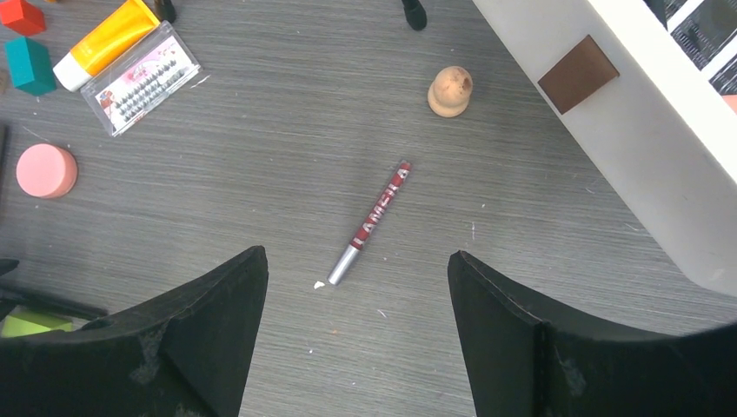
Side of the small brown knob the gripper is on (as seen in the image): left
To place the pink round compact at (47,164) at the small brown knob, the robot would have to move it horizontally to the right in the image.
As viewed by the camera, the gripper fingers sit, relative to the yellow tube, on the right.
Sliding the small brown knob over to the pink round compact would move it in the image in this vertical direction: down.
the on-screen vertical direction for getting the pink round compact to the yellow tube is up
